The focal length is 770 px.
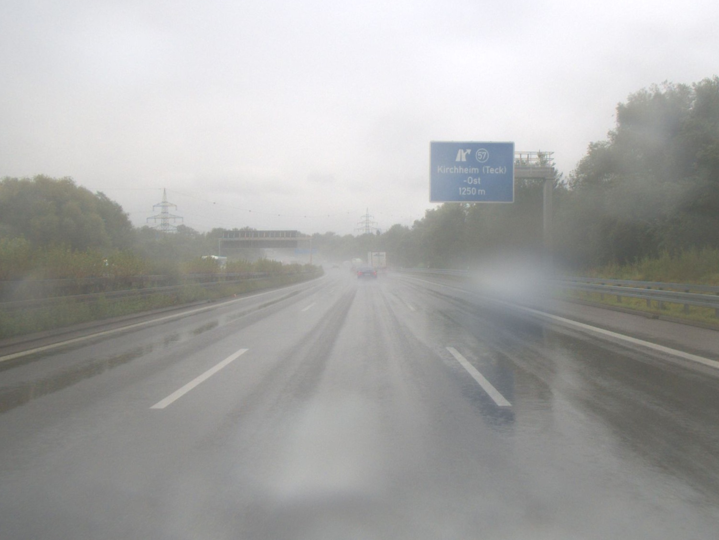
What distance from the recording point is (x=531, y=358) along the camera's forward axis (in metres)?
49.4

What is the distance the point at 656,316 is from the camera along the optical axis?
2226cm

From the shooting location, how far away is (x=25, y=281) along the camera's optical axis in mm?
17868

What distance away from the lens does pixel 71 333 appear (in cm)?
1823

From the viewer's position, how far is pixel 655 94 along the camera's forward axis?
58980mm

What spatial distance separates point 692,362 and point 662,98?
157 ft

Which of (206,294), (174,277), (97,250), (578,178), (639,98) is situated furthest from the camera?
(639,98)

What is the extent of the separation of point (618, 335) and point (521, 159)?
33.5 meters

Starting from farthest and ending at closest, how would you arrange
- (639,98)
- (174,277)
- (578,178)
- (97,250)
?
(639,98) → (578,178) → (174,277) → (97,250)

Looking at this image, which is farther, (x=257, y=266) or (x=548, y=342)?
(x=257, y=266)

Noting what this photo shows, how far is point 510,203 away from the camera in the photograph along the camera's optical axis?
1953 inches

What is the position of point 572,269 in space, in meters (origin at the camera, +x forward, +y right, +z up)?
(48.85, 13.62, 0.07)

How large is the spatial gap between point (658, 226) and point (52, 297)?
42238 millimetres

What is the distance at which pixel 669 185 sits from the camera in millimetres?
50681

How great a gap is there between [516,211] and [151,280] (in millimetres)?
28999

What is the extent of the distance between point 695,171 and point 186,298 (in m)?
41.0

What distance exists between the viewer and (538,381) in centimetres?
4926

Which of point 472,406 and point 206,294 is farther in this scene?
point 472,406

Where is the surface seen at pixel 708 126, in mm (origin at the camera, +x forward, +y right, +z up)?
(51289, 23623, 9254)

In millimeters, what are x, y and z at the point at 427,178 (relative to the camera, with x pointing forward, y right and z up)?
(49570, 4412, 5651)

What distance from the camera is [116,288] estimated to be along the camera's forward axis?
24038 millimetres

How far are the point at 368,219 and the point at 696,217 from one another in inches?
843

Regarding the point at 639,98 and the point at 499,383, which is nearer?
the point at 499,383
